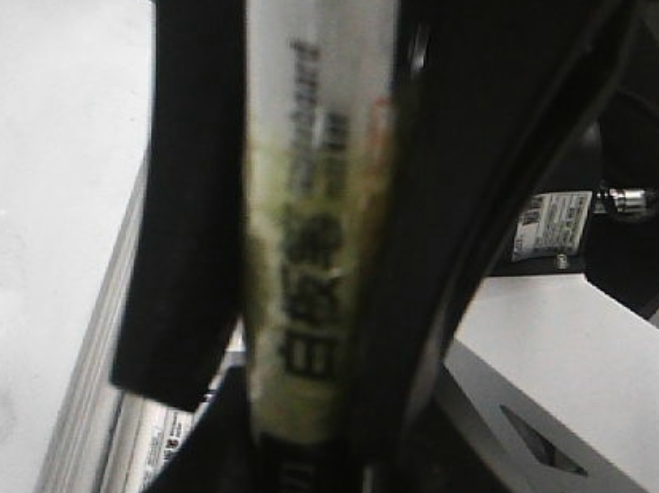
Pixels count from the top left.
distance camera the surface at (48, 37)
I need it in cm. around 37.7 centimetres
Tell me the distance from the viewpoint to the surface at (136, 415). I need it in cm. around 28.0 centimetres
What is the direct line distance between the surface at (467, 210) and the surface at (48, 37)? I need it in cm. around 34.2 centimetres
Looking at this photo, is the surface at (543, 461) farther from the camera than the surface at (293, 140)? yes
